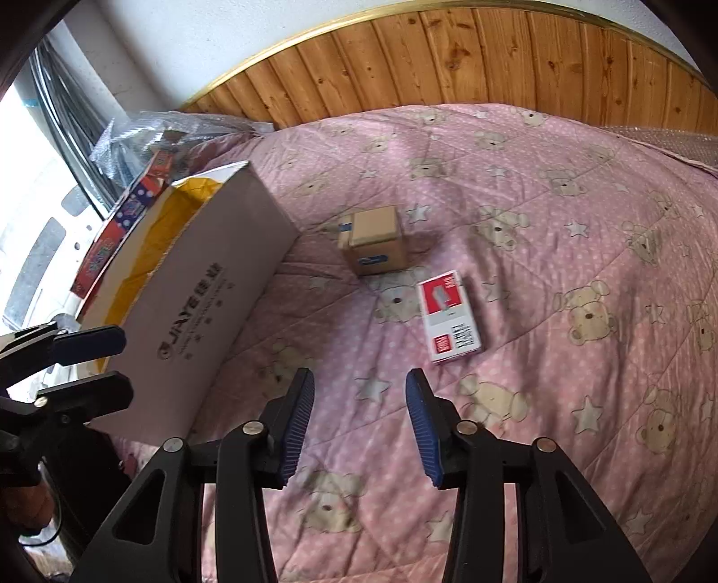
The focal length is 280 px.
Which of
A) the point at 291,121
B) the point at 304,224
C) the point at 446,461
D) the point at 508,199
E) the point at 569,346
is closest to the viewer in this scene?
the point at 446,461

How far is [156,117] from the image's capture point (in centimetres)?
52.4

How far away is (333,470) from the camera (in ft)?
0.60

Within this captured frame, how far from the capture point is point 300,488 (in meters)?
0.18

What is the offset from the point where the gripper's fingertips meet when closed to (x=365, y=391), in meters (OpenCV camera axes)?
(0.004, 0.032, 0.080)

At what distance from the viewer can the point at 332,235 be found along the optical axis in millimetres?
313

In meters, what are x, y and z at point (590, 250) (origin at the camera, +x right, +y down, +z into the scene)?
(0.223, -0.051, 0.193)

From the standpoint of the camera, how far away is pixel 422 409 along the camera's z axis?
91 mm

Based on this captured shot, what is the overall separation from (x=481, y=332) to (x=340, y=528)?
185mm

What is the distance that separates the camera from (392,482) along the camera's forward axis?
0.17m

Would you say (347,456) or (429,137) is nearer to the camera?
(347,456)

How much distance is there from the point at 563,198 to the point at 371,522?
364 millimetres

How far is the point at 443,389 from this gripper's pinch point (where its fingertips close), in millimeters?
90

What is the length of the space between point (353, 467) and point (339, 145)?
1.575ft

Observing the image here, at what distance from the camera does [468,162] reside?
1.012 ft

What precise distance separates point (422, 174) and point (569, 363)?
0.866 feet

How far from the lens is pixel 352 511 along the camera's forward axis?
16.2cm

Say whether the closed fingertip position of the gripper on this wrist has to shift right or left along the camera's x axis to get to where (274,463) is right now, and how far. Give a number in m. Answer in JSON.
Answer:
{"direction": "left", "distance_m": 0.026}

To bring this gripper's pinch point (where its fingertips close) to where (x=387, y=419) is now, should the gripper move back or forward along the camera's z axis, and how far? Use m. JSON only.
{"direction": "forward", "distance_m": 0.064}

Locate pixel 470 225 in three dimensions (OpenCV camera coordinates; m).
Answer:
(0.110, -0.077, 0.250)

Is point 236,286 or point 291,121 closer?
point 236,286

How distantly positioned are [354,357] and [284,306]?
10.0 centimetres

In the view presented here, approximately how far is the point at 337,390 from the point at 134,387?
0.616ft

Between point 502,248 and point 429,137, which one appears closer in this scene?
point 502,248

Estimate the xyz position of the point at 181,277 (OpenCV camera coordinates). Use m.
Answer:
(-0.157, -0.024, 0.209)

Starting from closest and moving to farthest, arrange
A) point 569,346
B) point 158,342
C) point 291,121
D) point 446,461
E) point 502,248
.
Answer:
point 446,461 < point 569,346 < point 158,342 < point 502,248 < point 291,121

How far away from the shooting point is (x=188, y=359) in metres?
0.23
